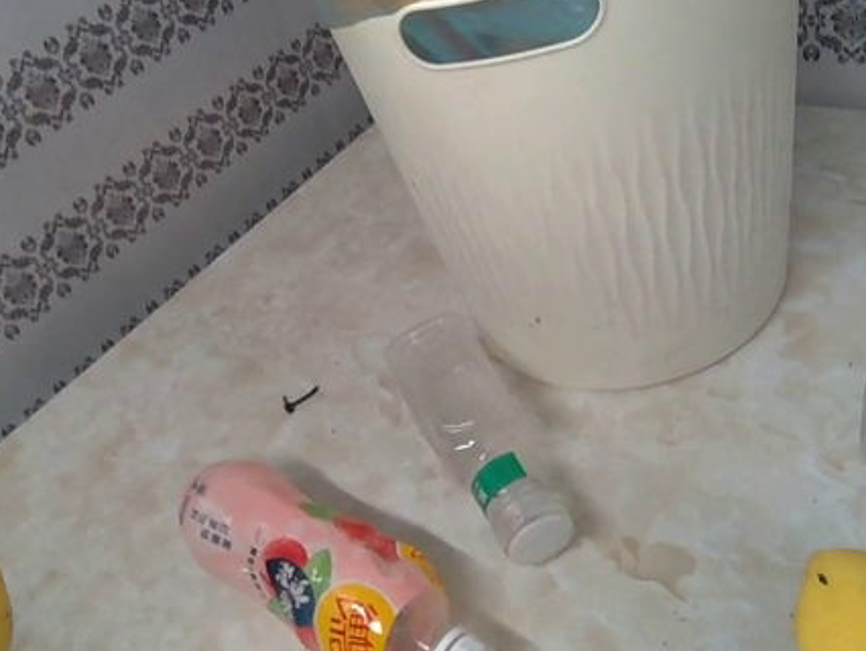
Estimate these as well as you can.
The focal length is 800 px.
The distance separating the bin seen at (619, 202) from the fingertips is 31 centimetres.
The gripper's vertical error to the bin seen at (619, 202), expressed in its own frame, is 6 centimetres down.
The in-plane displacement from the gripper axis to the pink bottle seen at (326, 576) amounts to 3 centimetres left and 23 centimetres down.
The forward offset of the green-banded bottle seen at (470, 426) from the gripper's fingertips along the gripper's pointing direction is 31 centimetres.
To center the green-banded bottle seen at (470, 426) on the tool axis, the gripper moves 4 centimetres right and 20 centimetres down.
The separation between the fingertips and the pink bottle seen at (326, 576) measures 32 centimetres.
